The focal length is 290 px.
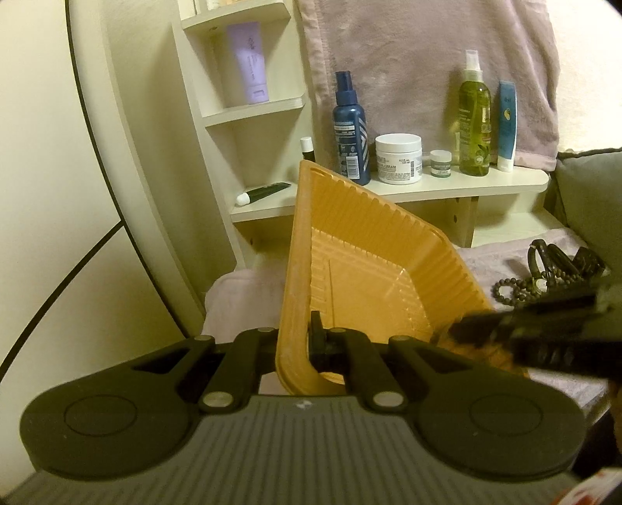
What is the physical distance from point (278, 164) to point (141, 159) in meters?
0.23

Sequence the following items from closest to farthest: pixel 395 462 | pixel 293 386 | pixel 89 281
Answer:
pixel 395 462 → pixel 293 386 → pixel 89 281

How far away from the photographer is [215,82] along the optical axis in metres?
0.33

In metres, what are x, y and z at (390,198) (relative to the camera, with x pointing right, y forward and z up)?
(0.106, 0.341, 0.060)

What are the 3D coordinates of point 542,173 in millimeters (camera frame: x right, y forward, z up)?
(384, 335, 119)

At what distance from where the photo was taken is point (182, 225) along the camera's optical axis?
48.3 cm

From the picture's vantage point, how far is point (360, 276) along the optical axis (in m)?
0.30

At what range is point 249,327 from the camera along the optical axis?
32.2cm

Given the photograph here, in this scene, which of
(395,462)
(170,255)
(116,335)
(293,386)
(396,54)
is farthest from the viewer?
(170,255)

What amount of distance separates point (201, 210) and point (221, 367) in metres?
0.44

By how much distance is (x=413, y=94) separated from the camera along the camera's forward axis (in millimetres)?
336

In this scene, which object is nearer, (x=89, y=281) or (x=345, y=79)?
(x=345, y=79)

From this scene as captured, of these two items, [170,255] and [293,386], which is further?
[170,255]

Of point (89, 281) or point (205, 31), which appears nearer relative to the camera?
point (205, 31)

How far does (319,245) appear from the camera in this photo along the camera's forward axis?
0.31 metres

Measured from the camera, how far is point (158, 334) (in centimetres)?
49.0

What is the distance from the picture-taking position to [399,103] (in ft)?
1.13

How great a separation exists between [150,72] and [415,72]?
0.39 metres

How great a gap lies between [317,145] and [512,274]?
12.77 inches

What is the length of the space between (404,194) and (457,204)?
11.7cm

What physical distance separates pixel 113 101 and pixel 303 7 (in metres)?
0.30

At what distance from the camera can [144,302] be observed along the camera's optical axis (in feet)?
1.52

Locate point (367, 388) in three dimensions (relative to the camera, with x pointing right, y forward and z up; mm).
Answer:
(16, 64, -34)
